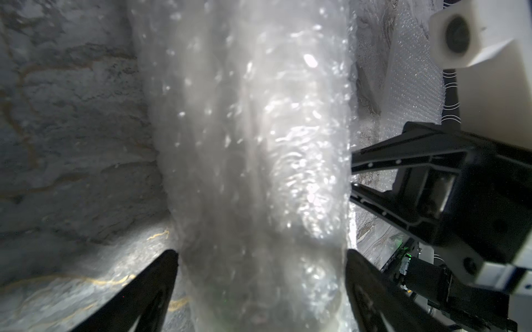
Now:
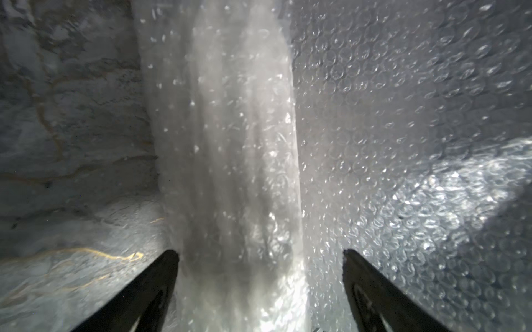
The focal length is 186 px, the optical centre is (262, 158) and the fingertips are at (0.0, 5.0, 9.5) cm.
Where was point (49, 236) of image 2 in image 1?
[20, 262]
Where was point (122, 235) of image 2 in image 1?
[112, 255]
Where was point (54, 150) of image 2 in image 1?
[25, 157]
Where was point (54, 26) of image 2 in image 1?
[23, 1]
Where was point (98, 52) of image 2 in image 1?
[82, 35]
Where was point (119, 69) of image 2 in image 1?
[109, 57]
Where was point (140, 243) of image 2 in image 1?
[135, 264]
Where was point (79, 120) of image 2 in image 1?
[58, 119]
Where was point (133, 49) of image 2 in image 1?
[126, 34]
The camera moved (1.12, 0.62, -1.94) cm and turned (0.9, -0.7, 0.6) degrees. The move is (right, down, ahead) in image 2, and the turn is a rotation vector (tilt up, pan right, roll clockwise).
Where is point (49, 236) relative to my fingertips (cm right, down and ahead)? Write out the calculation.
Same point in image 1: (20, 262)
Lens distortion: small
Corrected for the turn = (20, 262) rotated by (-0.9, 0.7, -0.6) degrees = (25, 267)
Parallax in y = 267 − 236 = 31 px
Pixels from centre = 267 − 158 = 109 px
Depth = (focal length × move down − pixels from centre × move ahead) ÷ parallax = (186 × 0.62 − 109 × (-1.94)) ÷ 31 = (115.32 − (-211.46)) ÷ 31 = 326.78 ÷ 31 = 10.5 cm
Right of the camera ≈ -12.1 cm
Down from the camera ≈ 4.2 cm
Offset = (right, down, depth) − fingertips = (-12.1, 4.2, 10.5) − (0.0, 5.0, 9.5) = (-12.1, -0.8, 1.0) cm
Between the fingers? no
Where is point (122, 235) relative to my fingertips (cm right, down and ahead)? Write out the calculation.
Same point in image 1: (112, 255)
Lens distortion: small
Corrected for the turn = (112, 255) rotated by (-0.9, 0.7, -0.6) degrees = (116, 259)
Parallax in y = 259 − 235 = 24 px
Pixels from centre = 259 − 158 = 101 px
Depth = (focal length × move down − pixels from centre × move ahead) ÷ parallax = (186 × 0.62 − 101 × (-1.94)) ÷ 24 = (115.32 − (-195.94)) ÷ 24 = 311.26 ÷ 24 = 13.0 cm
Right of the camera ≈ -9.8 cm
Down from the camera ≈ 5.0 cm
Offset = (right, down, depth) − fingertips = (-9.8, 5.0, 13.0) − (0.0, 5.0, 9.5) = (-9.8, 0.0, 3.5) cm
Between the fingers? no
